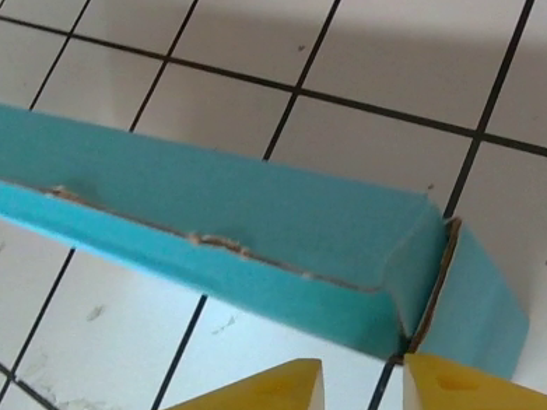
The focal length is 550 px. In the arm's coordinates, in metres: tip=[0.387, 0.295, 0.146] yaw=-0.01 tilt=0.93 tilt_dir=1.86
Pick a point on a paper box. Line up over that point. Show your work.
Paper box: pixel (357, 263)
Going straight down, the gripper lands at: (494, 402)
Error right in the picture ≈ 0.003 m
Error up in the picture ≈ 0.020 m
Picture right, in the arm's axes = (cos(yaw), sin(yaw)) = (cos(-0.01), sin(-0.01)) = (1.000, -0.010)
Picture up, in the arm's axes = (-sin(yaw), cos(yaw)) = (0.010, 1.000)
Move = error right · picture right + error up · picture up = 0.003 · (1.000, -0.010) + 0.020 · (0.010, 1.000) = (0.003, 0.020) m
Target = tip + move = (0.387, 0.295) + (0.003, 0.020) = (0.390, 0.315) m
Length of the move = √(0.003² + 0.020²) = 0.02022 m
Lined up before the move (within 0.02 m)? 0.02022 ≥ 0.02, so no
